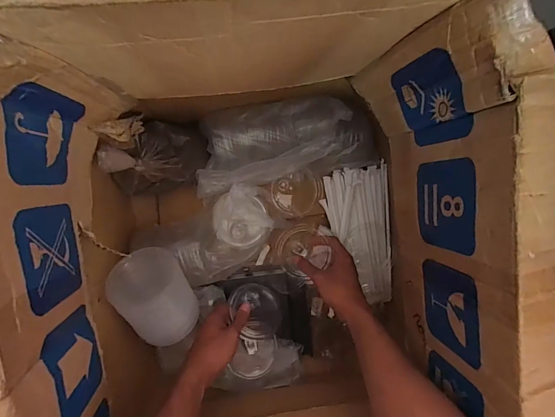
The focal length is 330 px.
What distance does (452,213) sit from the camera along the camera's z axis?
1.031 feet

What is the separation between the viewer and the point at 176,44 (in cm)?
24.9

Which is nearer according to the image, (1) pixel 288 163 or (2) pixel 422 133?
(2) pixel 422 133

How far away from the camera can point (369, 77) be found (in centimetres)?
37.9

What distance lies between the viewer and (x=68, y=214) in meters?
0.334

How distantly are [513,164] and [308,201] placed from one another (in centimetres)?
38.5

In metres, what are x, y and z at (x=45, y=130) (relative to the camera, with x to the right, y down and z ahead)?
(-0.207, -0.070, 0.292)

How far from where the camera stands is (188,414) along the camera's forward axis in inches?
13.97

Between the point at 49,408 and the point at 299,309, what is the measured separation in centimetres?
42.1

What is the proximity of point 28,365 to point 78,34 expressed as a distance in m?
0.239

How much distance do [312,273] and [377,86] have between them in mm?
289

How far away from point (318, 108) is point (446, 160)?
24.4 centimetres

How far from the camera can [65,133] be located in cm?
32.2

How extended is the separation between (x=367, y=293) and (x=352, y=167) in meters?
0.224

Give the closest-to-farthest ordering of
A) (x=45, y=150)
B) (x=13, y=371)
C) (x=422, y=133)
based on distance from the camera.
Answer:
(x=13, y=371), (x=45, y=150), (x=422, y=133)

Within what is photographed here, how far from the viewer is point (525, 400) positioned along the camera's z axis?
0.246 metres

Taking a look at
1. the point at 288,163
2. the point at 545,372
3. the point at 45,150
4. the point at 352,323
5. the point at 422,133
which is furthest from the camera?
the point at 288,163

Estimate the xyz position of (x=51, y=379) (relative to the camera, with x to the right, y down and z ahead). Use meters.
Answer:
(-0.183, 0.138, 0.264)

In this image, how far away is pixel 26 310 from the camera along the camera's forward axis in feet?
0.830

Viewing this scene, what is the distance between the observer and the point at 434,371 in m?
0.375

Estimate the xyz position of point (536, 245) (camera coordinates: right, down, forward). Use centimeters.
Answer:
(19.4, 2.8, 24.5)

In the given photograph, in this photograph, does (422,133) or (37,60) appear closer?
(37,60)
